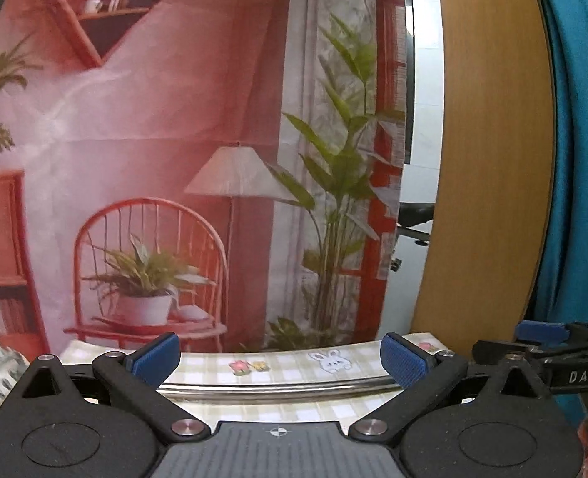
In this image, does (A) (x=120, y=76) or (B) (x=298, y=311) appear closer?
(A) (x=120, y=76)

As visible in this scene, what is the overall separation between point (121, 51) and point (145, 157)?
0.306 m

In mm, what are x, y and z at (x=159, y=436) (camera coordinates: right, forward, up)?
(-31, 56, -45)

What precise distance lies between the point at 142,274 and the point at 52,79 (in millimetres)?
604

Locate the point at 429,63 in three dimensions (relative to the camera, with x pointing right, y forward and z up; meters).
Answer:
(0.641, 1.188, 0.834)

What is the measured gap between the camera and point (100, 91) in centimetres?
60.2

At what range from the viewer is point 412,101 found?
4.077 ft

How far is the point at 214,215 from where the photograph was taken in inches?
29.90

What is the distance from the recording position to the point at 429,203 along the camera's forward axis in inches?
41.64

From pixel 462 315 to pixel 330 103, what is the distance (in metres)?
0.681

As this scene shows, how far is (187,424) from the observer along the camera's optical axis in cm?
5.8

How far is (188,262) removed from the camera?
2.508 ft

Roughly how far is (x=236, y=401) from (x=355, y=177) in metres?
0.653

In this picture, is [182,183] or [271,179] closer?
[182,183]

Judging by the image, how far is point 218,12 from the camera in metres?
0.639

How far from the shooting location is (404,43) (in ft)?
2.650

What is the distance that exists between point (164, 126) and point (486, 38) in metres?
0.881

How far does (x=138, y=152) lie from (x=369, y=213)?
0.657 meters

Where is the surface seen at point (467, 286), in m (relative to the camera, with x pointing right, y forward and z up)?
(0.468, 0.734, -0.119)

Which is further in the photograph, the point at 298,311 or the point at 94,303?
the point at 298,311

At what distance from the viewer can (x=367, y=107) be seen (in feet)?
2.699
